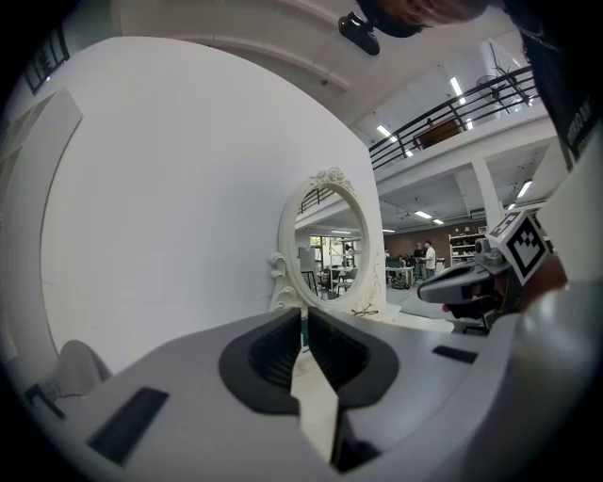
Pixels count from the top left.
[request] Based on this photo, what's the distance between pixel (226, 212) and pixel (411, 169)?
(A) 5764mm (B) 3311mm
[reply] B
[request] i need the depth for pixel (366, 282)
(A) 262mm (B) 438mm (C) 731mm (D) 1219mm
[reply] C
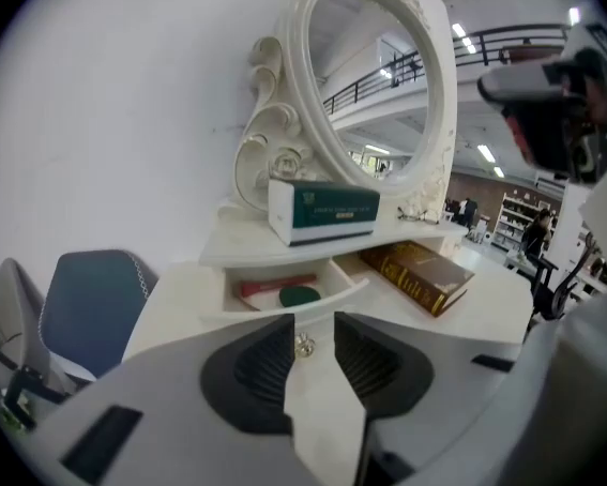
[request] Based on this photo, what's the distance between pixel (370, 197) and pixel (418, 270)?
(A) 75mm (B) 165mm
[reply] B
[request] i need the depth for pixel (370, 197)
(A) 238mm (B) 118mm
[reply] A
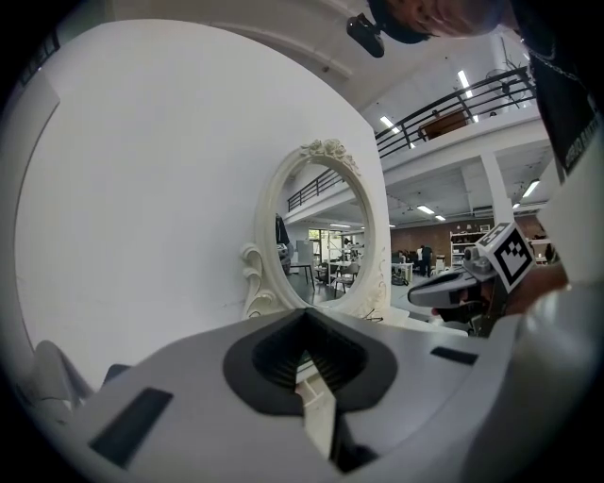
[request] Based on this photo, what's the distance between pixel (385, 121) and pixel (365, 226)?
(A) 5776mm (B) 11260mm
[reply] A
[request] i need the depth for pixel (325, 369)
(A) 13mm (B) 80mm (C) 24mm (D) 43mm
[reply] B
